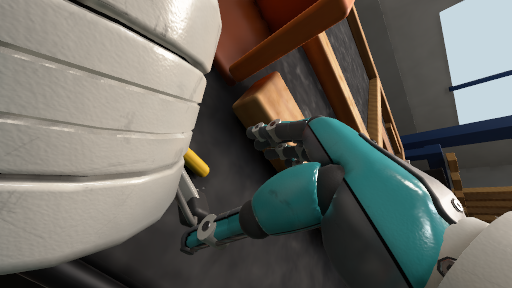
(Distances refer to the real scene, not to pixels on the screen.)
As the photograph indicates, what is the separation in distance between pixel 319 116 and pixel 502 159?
18.972 feet

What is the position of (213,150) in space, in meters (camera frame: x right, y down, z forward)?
(-0.062, 0.010, 0.280)

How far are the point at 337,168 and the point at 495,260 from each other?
3.3 cm

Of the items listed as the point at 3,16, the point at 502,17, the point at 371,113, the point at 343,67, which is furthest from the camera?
the point at 502,17

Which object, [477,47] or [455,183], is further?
[477,47]

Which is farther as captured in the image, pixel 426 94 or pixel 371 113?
pixel 426 94

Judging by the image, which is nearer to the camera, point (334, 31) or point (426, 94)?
point (334, 31)

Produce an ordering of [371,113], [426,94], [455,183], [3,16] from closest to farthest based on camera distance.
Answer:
[3,16], [371,113], [455,183], [426,94]

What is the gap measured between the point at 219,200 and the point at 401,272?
253 millimetres

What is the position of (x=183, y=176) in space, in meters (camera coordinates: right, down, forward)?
(-0.042, 0.019, 0.110)

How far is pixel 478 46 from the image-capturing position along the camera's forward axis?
277.1 cm

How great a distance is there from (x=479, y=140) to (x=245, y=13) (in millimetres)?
3491

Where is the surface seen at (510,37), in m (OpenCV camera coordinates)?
(3.460, -1.448, 2.596)

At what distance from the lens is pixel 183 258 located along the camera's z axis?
21.8cm

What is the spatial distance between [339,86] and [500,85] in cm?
423.3

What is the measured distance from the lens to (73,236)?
1.22 inches

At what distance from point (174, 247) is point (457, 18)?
4.262 metres

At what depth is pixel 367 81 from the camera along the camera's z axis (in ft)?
4.779

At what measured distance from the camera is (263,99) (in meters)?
0.286

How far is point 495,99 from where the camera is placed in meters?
3.065

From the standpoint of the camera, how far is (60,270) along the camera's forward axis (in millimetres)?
134

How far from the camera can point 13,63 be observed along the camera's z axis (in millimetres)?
22

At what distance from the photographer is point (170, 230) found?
8.44 inches
